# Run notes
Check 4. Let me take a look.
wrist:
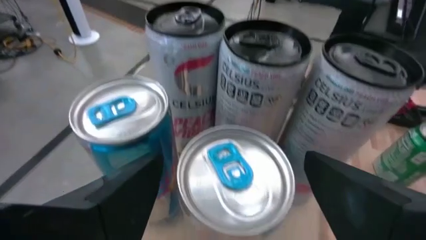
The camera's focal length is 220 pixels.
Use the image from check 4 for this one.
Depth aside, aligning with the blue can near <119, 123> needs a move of 0.06 m to the left and 0.02 m up.
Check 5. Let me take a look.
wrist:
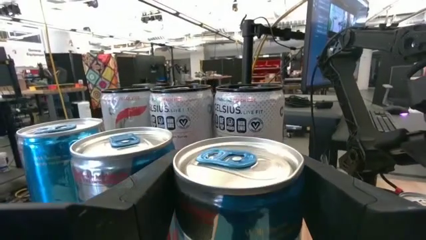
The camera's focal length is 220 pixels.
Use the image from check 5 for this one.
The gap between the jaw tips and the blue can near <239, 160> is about 0.02 m.
